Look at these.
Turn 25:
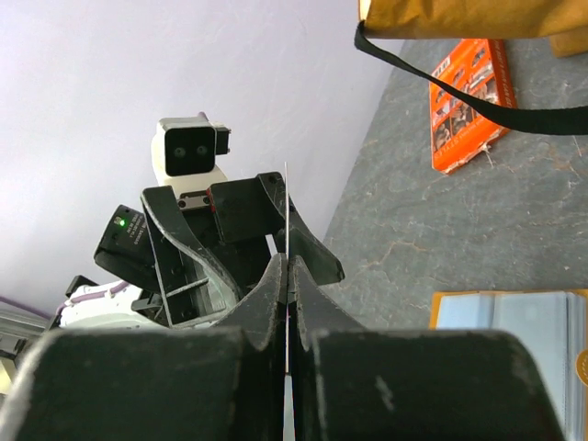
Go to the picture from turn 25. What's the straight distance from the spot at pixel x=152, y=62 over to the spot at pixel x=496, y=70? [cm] 61.1
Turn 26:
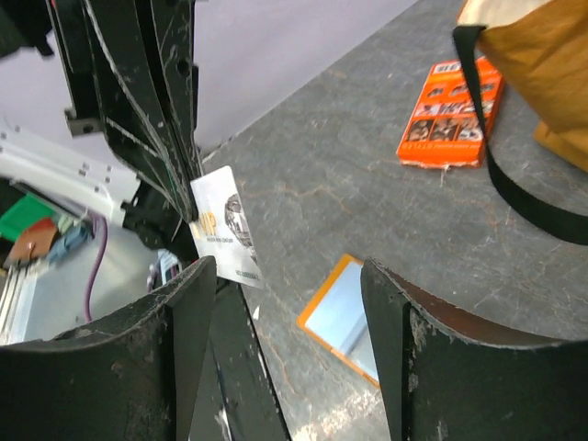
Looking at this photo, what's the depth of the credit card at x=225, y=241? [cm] 17.7
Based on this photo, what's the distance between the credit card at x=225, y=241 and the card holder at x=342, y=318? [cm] 25.4
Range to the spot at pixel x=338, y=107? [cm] 62.5
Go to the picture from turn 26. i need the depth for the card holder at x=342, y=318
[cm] 39.5
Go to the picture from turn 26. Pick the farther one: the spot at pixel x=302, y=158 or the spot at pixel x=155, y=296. spot at pixel x=302, y=158
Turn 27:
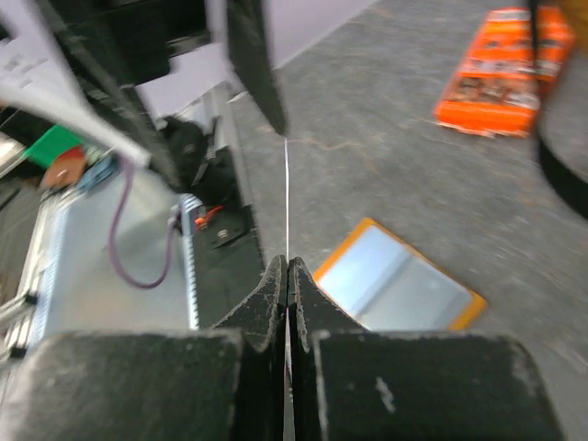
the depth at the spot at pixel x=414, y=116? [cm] 47.4
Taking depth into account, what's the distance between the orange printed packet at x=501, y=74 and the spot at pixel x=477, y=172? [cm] 12.2
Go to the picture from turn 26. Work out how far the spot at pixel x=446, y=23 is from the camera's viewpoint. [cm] 61.0
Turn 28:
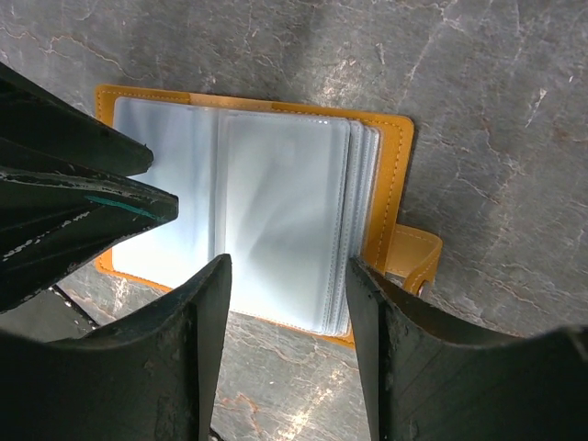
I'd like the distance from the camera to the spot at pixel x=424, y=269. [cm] 13.1
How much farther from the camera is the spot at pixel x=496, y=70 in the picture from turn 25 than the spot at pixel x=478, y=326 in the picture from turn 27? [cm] 5.6
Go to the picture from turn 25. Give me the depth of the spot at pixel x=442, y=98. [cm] 46.2
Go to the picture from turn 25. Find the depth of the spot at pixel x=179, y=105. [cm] 73.1
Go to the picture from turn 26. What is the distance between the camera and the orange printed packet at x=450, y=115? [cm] 45.9
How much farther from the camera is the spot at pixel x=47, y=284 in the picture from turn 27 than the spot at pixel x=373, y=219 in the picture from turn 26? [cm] 26.9
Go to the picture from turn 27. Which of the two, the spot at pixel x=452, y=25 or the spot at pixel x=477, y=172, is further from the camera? spot at pixel x=452, y=25
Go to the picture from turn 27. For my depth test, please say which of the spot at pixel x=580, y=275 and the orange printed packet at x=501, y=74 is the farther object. orange printed packet at x=501, y=74
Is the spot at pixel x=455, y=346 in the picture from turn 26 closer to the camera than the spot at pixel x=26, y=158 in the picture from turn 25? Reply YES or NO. YES
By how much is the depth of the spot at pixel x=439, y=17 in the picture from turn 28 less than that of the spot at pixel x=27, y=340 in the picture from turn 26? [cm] 56.3
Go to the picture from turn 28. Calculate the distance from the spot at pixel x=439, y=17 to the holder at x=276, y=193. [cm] 8.8
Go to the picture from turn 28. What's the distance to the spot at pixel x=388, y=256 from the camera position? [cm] 14.9
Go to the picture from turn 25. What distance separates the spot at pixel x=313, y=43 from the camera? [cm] 75.6
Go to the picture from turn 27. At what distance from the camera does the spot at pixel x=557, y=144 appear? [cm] 36.9
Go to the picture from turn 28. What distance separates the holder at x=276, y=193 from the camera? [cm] 15.6
